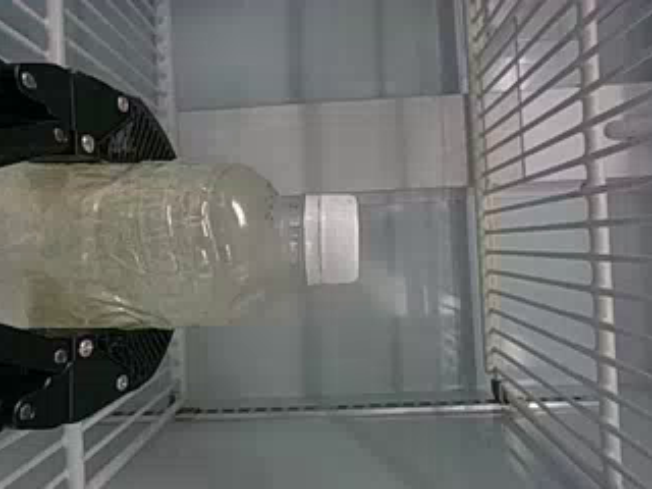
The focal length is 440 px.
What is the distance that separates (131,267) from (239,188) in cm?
4.1

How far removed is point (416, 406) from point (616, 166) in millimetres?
274

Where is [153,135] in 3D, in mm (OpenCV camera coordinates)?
(-64, -40, 162)

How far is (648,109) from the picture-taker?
0.379m

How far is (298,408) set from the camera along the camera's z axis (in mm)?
384

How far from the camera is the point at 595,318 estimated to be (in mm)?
228

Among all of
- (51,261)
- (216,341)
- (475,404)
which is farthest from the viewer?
(216,341)

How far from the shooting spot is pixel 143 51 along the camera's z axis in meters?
0.393

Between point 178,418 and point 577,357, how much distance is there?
0.359m

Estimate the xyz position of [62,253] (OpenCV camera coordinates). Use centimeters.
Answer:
(-7.8, 0.3, 12.9)

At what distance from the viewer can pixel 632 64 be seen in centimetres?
19.1

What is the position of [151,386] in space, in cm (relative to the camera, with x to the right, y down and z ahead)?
(-15.5, 12.6, 39.0)

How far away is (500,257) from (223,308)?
0.312 m

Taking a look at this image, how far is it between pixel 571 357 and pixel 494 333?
88 millimetres

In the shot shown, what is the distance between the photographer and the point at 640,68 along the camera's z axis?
39.7cm

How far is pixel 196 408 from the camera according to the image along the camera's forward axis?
392 millimetres

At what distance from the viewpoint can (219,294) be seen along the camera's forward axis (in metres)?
0.139

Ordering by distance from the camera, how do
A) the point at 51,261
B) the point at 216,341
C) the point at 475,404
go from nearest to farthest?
the point at 51,261, the point at 475,404, the point at 216,341

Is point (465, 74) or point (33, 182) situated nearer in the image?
point (33, 182)

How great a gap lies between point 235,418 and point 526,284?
283mm

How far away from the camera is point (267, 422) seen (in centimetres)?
36.7

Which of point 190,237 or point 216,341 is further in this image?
point 216,341
